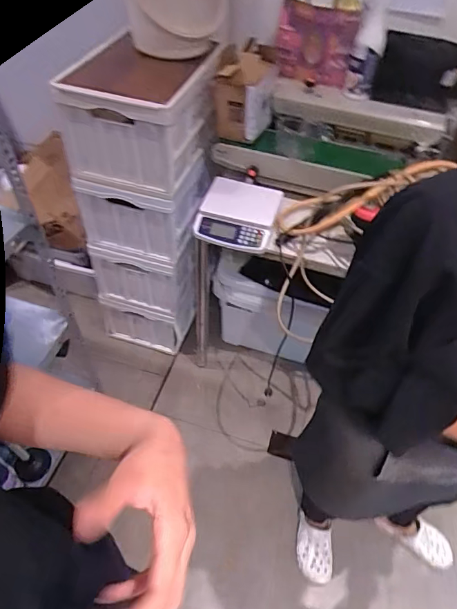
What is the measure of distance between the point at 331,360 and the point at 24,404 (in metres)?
0.370

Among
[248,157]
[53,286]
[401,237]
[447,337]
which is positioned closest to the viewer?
[401,237]

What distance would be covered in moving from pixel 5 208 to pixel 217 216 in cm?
53.3

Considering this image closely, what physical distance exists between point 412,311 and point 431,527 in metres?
1.173

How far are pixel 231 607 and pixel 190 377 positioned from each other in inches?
30.99

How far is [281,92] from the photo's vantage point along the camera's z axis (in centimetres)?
127.5

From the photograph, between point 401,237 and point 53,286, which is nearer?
point 401,237

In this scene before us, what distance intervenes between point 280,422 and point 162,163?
1024mm

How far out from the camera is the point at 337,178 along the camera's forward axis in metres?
1.209

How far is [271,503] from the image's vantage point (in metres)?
1.406

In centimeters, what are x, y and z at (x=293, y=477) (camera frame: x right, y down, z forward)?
(22.2, 59.0, 144.8)

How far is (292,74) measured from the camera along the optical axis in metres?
1.283

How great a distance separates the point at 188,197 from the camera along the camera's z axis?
1.410m

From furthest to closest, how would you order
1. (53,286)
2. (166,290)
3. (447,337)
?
(53,286)
(166,290)
(447,337)

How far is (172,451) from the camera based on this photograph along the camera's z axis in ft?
1.265

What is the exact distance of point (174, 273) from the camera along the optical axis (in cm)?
146.9

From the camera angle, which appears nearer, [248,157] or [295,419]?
[248,157]

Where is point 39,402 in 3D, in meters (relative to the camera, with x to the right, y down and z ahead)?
(-0.202, 0.105, 0.455)

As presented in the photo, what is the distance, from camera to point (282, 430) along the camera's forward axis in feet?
5.255

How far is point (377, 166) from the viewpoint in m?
1.301

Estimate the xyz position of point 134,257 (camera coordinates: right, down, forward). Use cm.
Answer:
(-32.0, -16.1, 144.2)

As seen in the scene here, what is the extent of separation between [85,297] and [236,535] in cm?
112.5
